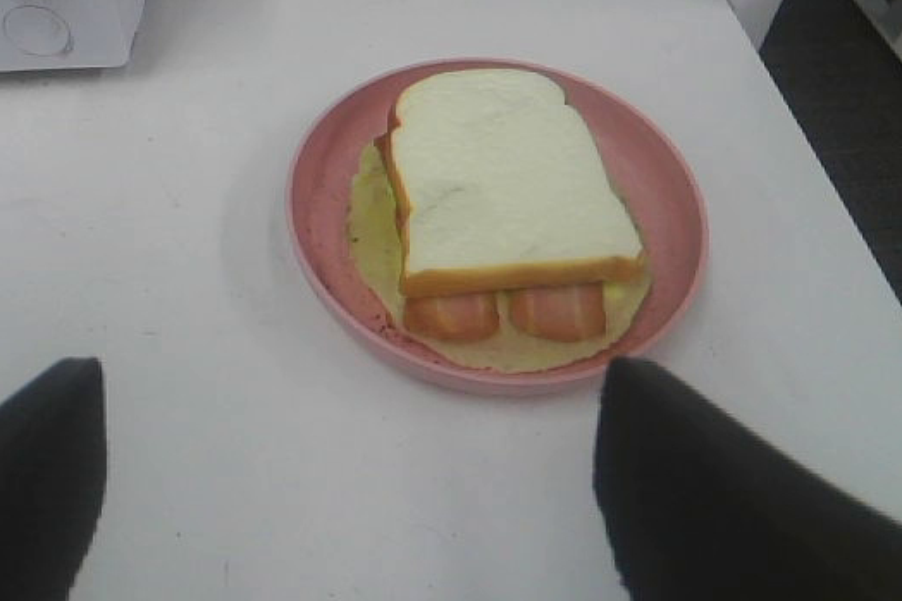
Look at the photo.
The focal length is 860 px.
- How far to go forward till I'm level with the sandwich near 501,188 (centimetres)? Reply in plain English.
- Along the tool axis, the sandwich near 501,188 sits beyond the tool tip by 27.8 centimetres.
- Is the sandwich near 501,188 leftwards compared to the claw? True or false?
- false
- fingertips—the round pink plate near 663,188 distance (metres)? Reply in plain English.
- The gap between the jaw tips and the round pink plate near 663,188 is about 0.368 metres.
